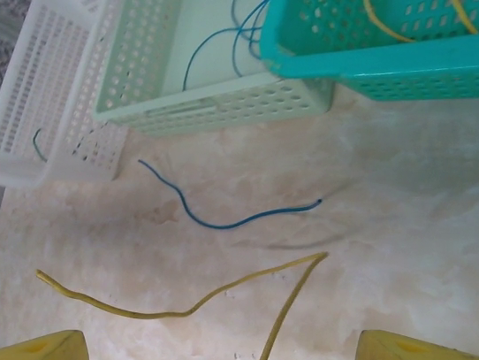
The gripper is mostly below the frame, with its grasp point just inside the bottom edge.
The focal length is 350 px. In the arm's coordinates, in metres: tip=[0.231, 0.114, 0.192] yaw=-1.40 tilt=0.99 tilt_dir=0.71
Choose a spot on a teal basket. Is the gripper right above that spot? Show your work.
Teal basket: at (313, 39)
Where the gripper would land: (391, 342)
Gap right in the picture ≈ 0.001 m
Gap up in the picture ≈ 0.194 m
Picture right, in the arm's axes = (cos(yaw), sin(yaw)) = (cos(-1.40), sin(-1.40)) = (0.170, -0.985)
Picture up, in the arm's axes = (-sin(yaw), cos(yaw)) = (0.985, 0.170)
Move = gap right · picture right + gap up · picture up = 0.001 · (0.170, -0.985) + 0.194 · (0.985, 0.170) = (0.191, 0.032) m
New position = tip + move = (0.231, 0.114) + (0.191, 0.032) = (0.422, 0.146) m
Distance to move = √(0.191² + 0.032²) = 0.194 m
Lined up (within 0.02 m)? 0.194 ≥ 0.02, so no
